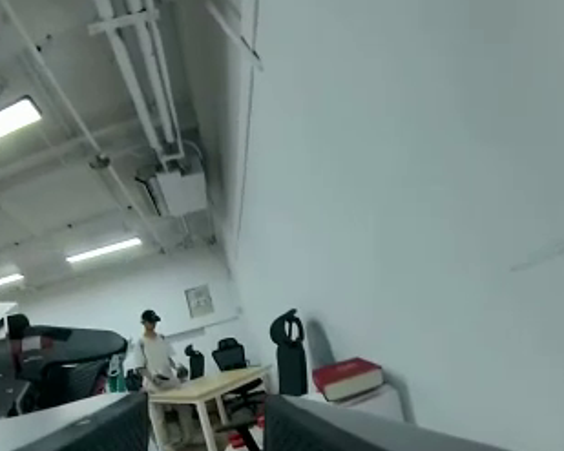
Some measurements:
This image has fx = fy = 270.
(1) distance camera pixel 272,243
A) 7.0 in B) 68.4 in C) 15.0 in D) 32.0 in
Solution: B
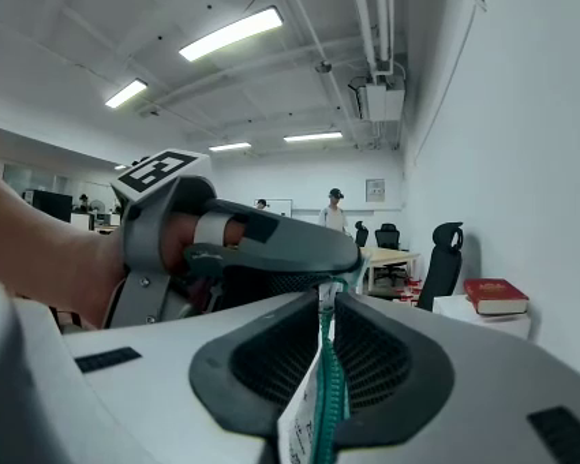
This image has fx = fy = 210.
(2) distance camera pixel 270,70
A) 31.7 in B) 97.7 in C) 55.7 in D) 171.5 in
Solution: B
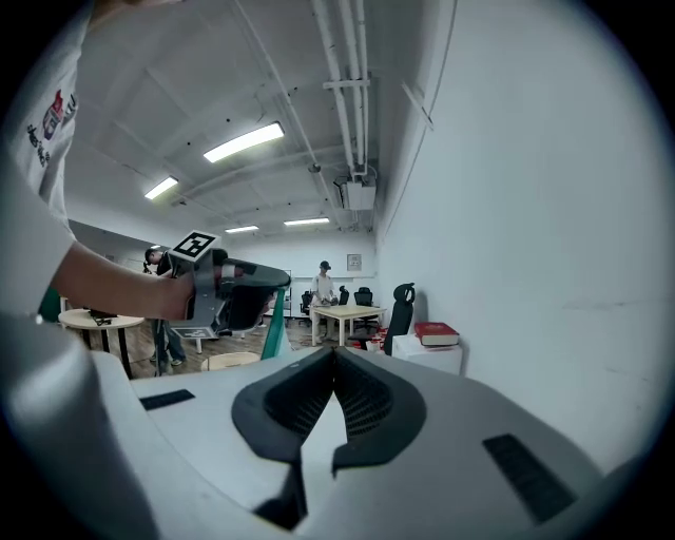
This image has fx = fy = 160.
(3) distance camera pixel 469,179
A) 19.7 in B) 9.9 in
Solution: A
